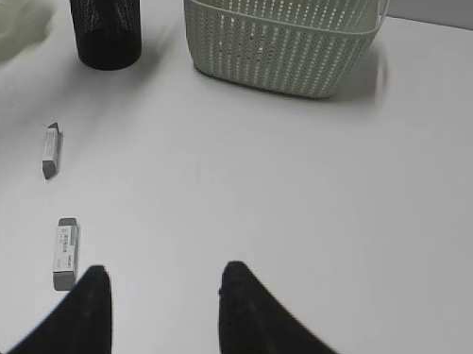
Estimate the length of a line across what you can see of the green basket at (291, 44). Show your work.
Actual span ≈ 17.7 cm
Edge pixels: (189, 46), (368, 46)
Apparent span = 368 − 189 = 179 px
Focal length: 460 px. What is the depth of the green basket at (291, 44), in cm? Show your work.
Depth = focal length × actual span / apparent span = 460 × 17.7 / 179 = 45.5 cm
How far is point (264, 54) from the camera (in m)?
0.46
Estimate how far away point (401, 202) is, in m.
0.41
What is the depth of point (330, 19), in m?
0.54
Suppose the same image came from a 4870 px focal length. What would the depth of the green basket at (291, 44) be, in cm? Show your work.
Depth = focal length × actual span / apparent span = 4870 × 17.7 / 179 = 481.6 cm
